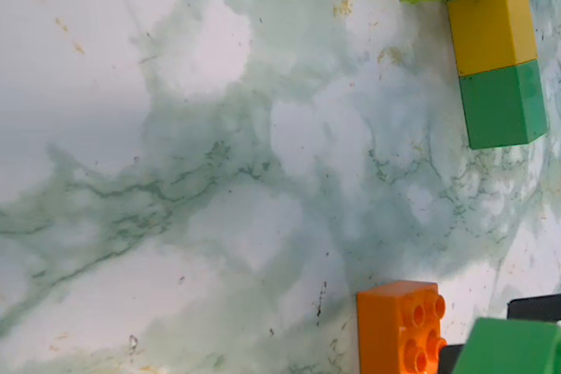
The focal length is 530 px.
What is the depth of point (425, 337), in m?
0.21
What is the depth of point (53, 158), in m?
0.13
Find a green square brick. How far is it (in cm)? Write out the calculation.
Pixel: (501, 94)
Edges: (464, 112), (543, 100)
Apparent size = √((543 − 464)² + (112 − 100)²) = 80 px
Actual size ≈ 4.0 cm
Depth = focal length × actual size / apparent size = 530 × 4.0 / 80 = 26.5 cm
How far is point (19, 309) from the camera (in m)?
0.12
